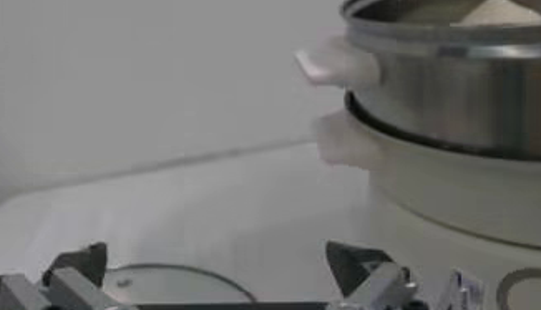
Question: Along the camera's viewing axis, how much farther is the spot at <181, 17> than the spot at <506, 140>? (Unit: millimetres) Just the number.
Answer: 377

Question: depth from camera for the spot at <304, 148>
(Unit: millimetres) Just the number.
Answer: 747

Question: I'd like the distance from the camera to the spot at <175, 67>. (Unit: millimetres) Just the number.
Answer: 706

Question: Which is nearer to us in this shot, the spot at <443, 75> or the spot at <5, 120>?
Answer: spot at <443, 75>

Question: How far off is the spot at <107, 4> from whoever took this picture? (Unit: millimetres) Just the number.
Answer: 662

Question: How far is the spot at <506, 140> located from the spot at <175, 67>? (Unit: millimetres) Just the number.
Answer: 484

